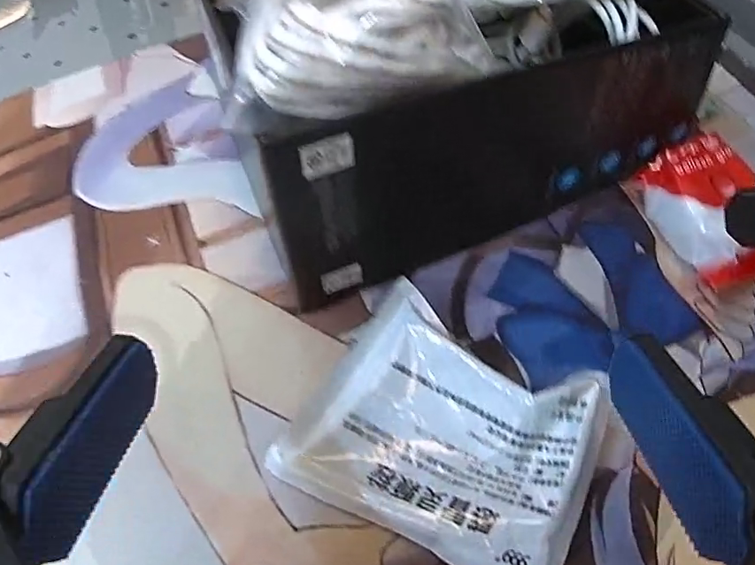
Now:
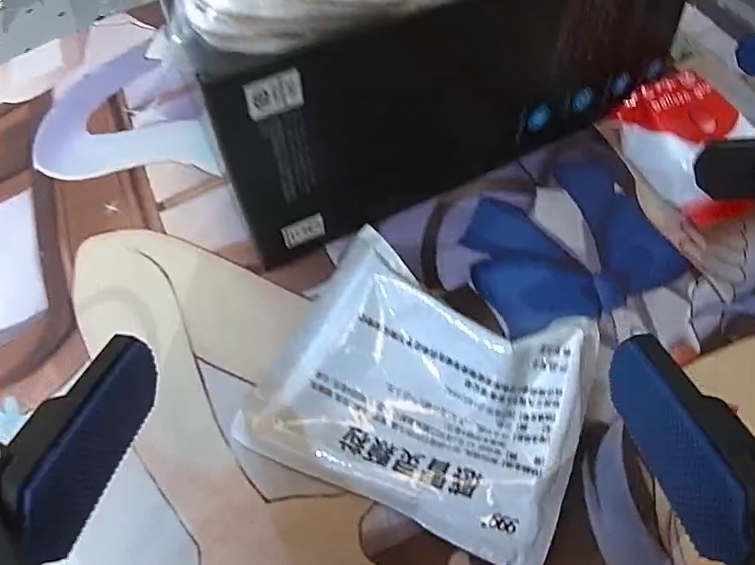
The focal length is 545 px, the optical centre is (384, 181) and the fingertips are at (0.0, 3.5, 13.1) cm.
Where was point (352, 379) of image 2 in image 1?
[383, 421]
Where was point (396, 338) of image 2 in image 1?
[426, 384]
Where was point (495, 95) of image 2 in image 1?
[528, 158]
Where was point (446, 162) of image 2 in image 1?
[479, 218]
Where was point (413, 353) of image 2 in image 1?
[441, 399]
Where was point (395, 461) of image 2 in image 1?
[419, 498]
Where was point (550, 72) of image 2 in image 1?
[582, 136]
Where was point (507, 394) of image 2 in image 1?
[526, 441]
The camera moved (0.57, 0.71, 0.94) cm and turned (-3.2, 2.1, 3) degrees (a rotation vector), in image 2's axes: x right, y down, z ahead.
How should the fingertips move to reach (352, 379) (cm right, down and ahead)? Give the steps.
Same point in image 1: (383, 421)
Lens distortion: large, but it has little effect on this depth
Corrected for the turn = (383, 421) rotated by (3.2, -2.1, -3) degrees = (375, 386)
Shift in x = 375 - 352 = 23 px
Pixels from centre = 375 - 384 = -9 px
Depth = (focal length * move right - pixels from centre * move ahead) / shift = (545 * 0.57 - (-9) * 0.94) / 23 = (310.65 - (-8.46)) / 23 = 319.11 / 23 = 13.9 cm
Right of the camera: about -0.9 cm
Down from the camera: about 5.3 cm
From the fingertips = (right, down, depth) - fingertips = (-0.9, 5.3, 13.9) - (0.0, 3.5, 13.1) = (-0.9, 1.8, 0.8) cm
Is that point where the fingertips would close? no
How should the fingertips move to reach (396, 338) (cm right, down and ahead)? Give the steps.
Same point in image 1: (426, 384)
Lens distortion: too large to triangulate
Estimated depth: about 13.3 cm
Right of the camera: about 0.3 cm
Down from the camera: about 4.0 cm
From the fingertips = (right, down, depth) - fingertips = (0.3, 4.0, 13.3) - (0.0, 3.5, 13.1) = (0.3, 0.5, 0.2) cm
Is that point where the fingertips would close? yes
